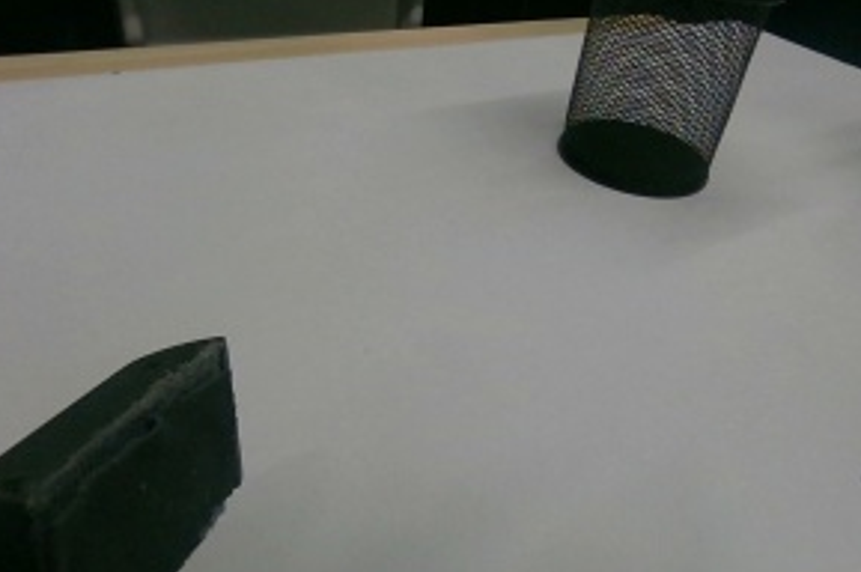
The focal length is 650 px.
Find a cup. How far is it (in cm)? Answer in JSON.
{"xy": [680, 13], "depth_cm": 27.5}
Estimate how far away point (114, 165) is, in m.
0.27
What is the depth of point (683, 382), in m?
0.22
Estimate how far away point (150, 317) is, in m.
0.21
